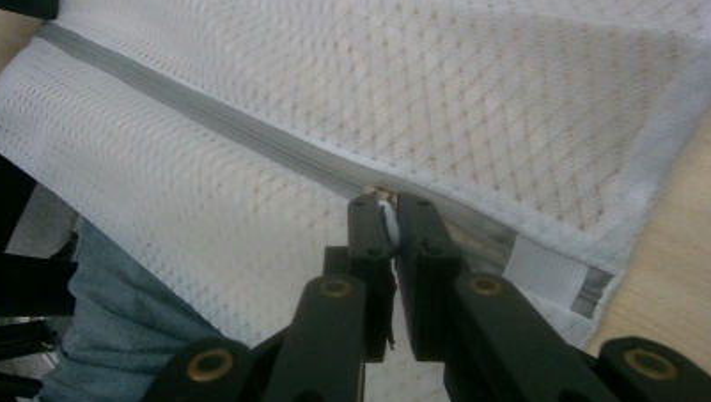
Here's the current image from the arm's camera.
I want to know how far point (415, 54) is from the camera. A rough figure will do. About 16 cm
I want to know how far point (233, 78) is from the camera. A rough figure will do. About 20 cm
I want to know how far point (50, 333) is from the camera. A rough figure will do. About 131 cm
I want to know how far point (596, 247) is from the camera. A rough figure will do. About 12 cm
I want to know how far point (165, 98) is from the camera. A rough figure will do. About 22 cm
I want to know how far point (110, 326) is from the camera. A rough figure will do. About 27 cm
